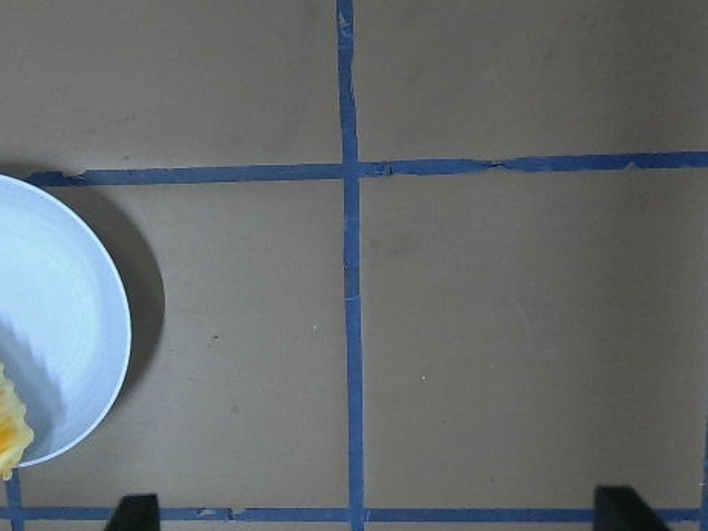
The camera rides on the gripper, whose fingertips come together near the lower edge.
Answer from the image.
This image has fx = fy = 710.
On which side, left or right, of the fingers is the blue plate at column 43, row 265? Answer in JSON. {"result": "left"}
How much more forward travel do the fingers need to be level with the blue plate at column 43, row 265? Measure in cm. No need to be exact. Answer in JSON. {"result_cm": 33}
